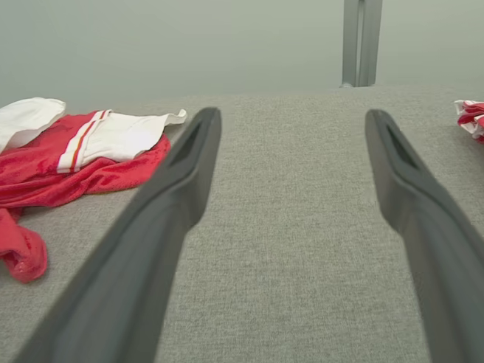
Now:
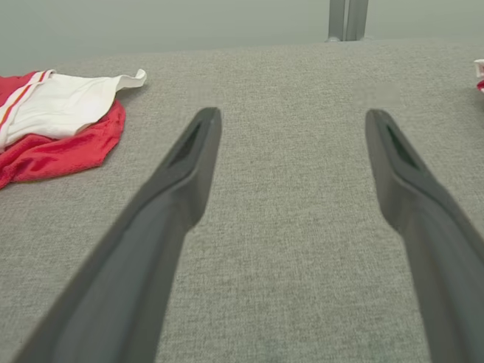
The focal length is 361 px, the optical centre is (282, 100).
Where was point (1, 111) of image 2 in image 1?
[76, 140]
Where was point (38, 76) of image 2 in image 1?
[99, 114]
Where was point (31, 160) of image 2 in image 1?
[101, 176]
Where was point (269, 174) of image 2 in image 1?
[282, 190]
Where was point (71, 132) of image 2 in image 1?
[130, 156]
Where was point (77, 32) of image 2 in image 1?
[122, 78]
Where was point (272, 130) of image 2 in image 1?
[286, 157]
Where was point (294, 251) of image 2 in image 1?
[299, 246]
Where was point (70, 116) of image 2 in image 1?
[128, 144]
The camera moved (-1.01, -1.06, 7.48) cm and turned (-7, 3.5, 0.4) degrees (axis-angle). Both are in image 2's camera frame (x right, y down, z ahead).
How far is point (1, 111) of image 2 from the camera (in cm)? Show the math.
In image 1: (76, 140)
Lens distortion: too large to triangulate
Estimated depth ≈ 28.8 cm
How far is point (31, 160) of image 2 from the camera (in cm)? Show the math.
In image 1: (101, 176)
Lens distortion: small
Corrected for the turn = (101, 176) rotated by (7, -3.5, -0.4) degrees = (77, 134)
Parallax in x = 77 - 31 = 46 px
Pixels from centre = 77 - 282 = -205 px
Depth = (focal length × move right - pixels from centre × move ahead) / parallax = (361 × (-1.01) - (-205) × 7.48) / 46 = (-364.61 - (-1533.4)) / 46 = 1168.79 / 46 = 25.4 cm
